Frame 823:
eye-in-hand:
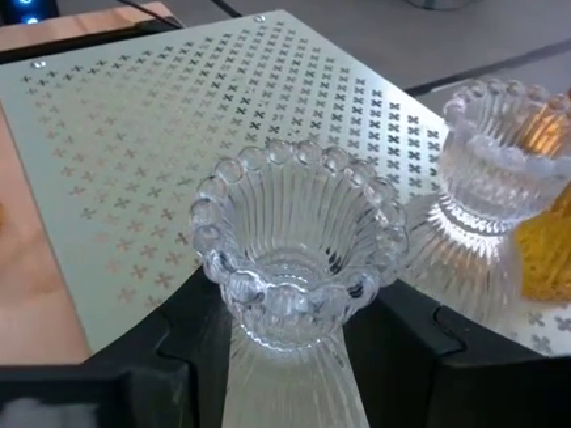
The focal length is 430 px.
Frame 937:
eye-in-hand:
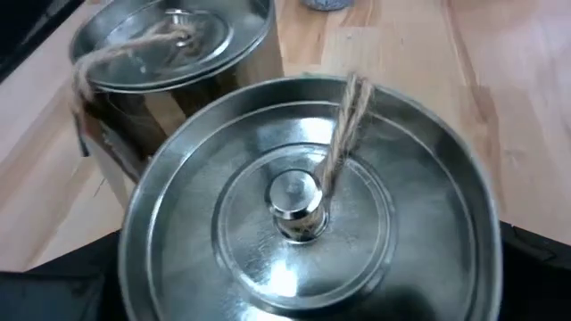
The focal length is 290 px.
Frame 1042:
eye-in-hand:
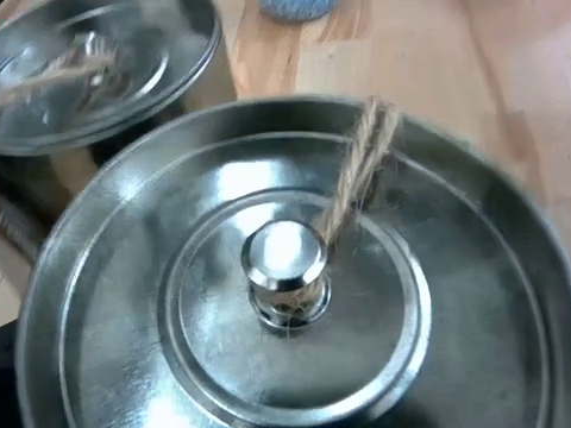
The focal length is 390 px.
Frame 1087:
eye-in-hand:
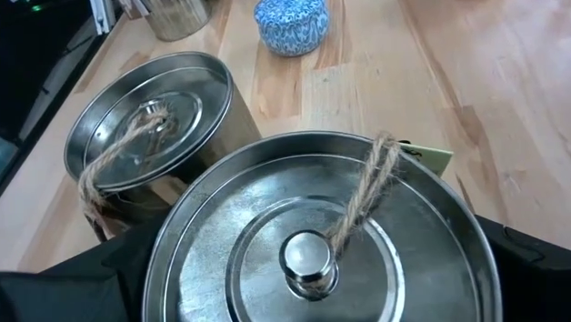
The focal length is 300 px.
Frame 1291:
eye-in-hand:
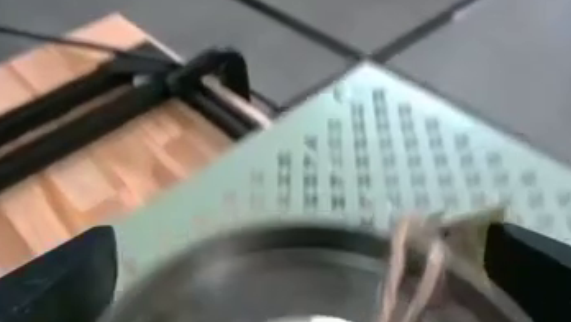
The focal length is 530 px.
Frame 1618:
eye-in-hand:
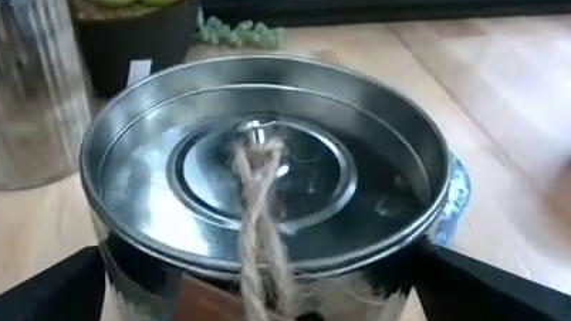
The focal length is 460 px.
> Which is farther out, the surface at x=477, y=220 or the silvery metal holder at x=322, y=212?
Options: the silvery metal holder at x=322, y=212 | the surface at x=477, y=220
the surface at x=477, y=220
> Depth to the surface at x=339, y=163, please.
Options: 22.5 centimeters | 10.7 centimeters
10.7 centimeters
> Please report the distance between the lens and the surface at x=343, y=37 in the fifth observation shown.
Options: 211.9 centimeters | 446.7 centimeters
211.9 centimeters
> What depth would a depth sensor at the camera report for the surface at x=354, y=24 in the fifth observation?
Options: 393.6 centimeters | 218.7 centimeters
218.7 centimeters
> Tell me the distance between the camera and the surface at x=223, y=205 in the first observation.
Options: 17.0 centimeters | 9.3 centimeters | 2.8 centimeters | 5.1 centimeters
9.3 centimeters
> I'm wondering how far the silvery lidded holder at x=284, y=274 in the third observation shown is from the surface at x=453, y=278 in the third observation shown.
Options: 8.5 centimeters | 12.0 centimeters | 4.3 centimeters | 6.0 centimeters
4.3 centimeters
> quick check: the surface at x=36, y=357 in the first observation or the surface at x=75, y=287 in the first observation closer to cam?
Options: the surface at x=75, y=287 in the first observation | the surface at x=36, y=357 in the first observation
the surface at x=75, y=287 in the first observation
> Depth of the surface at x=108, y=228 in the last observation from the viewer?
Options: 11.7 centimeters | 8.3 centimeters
8.3 centimeters
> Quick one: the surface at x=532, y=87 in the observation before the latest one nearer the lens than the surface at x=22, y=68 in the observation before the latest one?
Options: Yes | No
No
